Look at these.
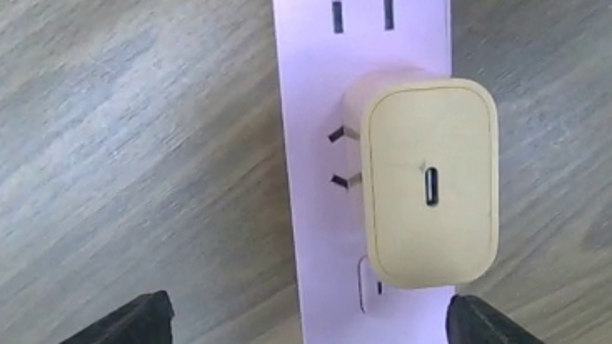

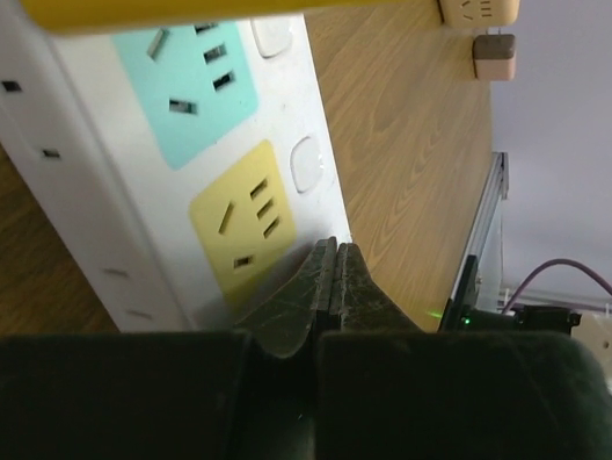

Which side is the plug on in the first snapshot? Right.
